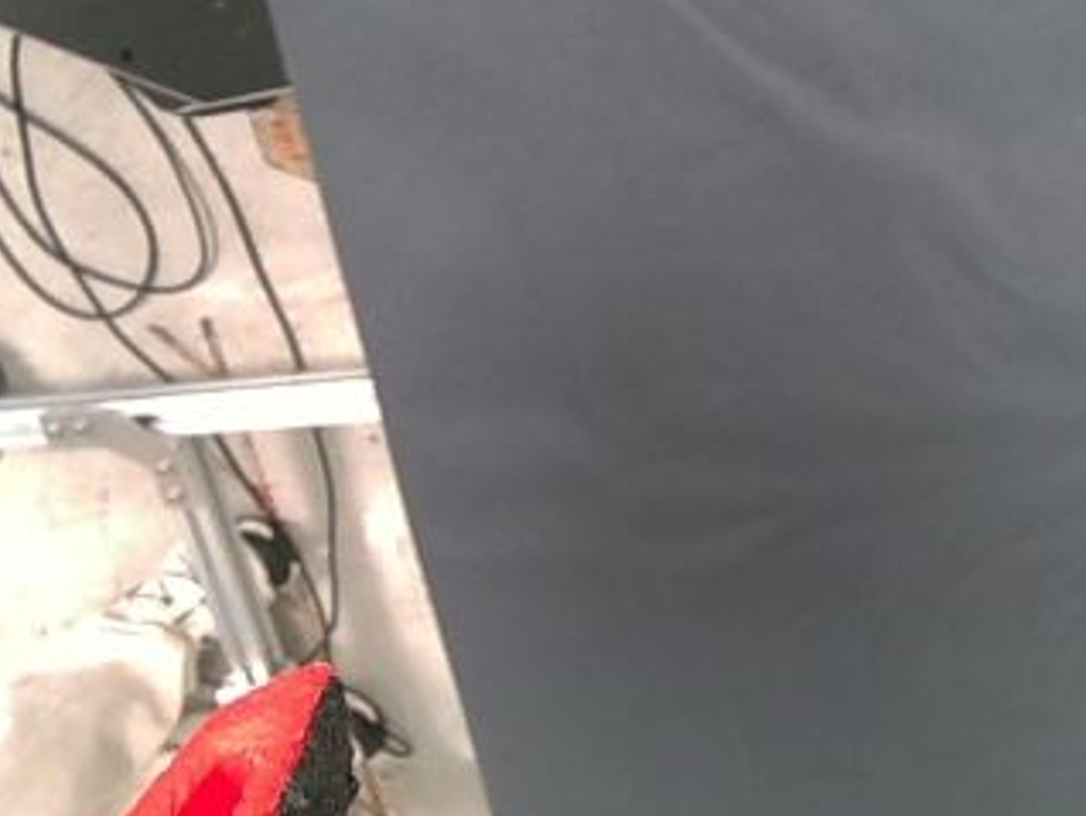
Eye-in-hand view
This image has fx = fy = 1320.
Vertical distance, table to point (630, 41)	0.0 cm
